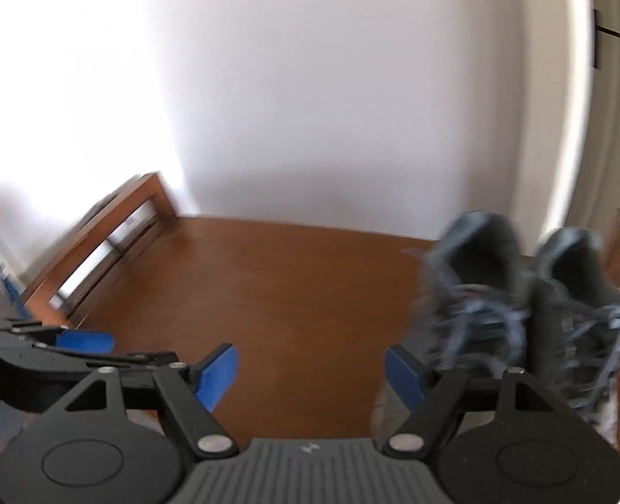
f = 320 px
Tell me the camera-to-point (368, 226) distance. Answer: 44.1 cm.
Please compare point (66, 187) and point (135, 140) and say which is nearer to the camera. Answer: Point (66, 187).
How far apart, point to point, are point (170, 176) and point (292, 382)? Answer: 47.3 cm.
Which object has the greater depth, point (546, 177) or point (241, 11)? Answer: Point (241, 11).
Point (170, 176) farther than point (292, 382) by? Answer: 32.0 cm.
